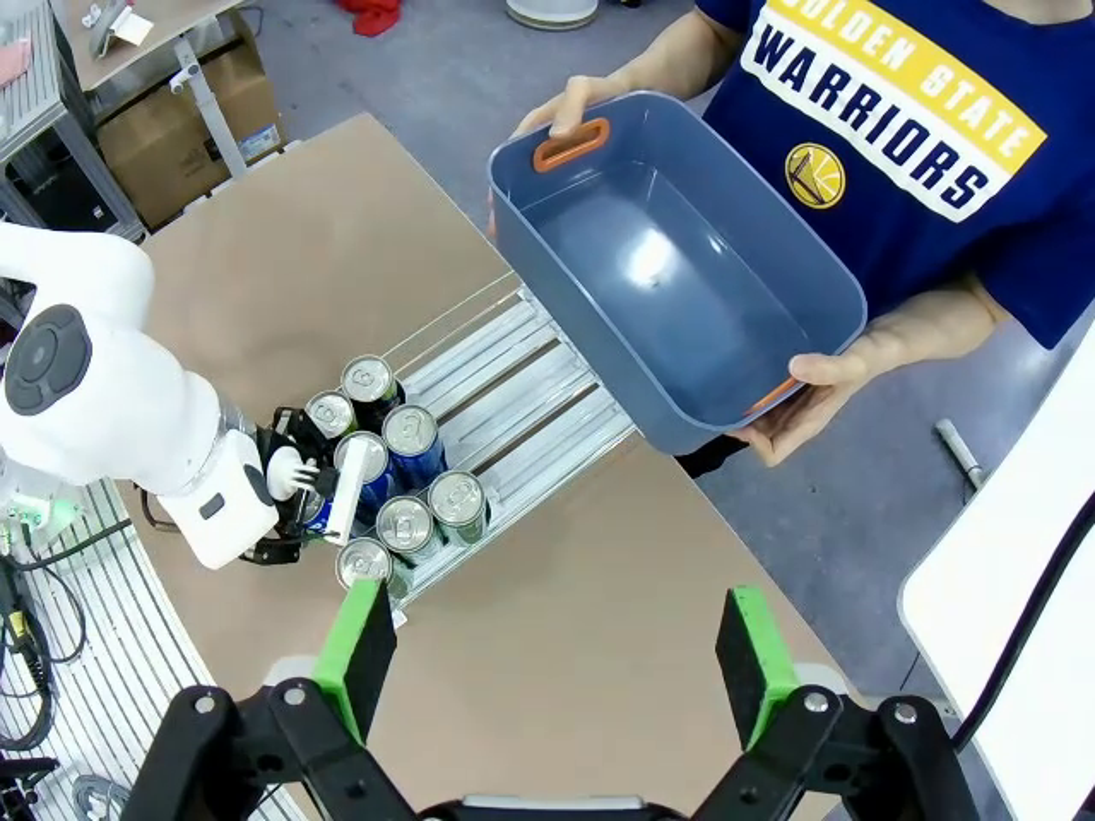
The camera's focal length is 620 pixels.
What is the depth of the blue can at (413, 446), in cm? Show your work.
Physical size ≈ 4.7 cm
Opposite edges: (393, 456), (438, 436)
Apparent size = √((438 − 393)² + (456 − 436)²) = 49 px
Depth = focal length × physical size / apparent size = 620 × 4.7 / 49 = 59.5 cm
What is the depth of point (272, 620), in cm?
62.6
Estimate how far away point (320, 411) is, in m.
0.58
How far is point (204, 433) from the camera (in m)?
0.35
